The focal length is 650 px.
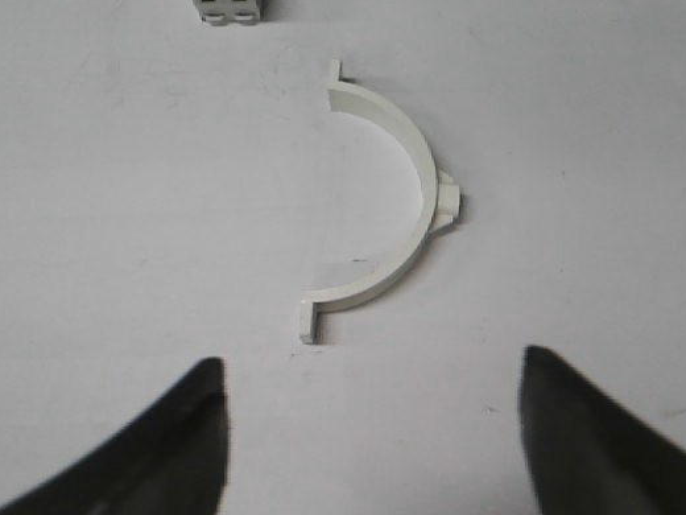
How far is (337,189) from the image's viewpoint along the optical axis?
0.34m

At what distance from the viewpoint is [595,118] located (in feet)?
1.13

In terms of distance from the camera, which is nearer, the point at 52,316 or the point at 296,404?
the point at 296,404

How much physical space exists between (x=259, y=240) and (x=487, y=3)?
19.4 centimetres

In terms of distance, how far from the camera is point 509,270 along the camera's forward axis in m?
0.32

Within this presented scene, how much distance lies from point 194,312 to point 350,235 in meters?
0.09

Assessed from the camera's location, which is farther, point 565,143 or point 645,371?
point 565,143

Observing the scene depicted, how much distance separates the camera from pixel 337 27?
374mm

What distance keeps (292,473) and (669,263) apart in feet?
0.67

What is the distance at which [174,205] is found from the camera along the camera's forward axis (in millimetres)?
343

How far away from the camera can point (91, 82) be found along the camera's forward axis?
371 millimetres

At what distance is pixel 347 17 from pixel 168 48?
105 millimetres

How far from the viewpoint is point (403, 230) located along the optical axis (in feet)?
1.08

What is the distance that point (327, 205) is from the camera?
1.107 ft

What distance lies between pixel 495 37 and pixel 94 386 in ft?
0.92

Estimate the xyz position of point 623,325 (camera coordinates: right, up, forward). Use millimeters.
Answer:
(133, -32, 306)

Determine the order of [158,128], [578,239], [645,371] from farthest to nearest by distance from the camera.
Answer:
1. [158,128]
2. [578,239]
3. [645,371]

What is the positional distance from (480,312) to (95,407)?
0.607 feet

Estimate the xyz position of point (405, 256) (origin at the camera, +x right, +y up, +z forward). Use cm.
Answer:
(2.9, 0.0, 30.4)

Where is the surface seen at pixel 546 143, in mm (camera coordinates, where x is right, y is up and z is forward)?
(109, 61, 341)

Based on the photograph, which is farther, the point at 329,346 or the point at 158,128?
the point at 158,128

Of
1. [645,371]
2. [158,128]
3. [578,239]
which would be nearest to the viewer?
[645,371]

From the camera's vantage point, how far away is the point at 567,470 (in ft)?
0.32
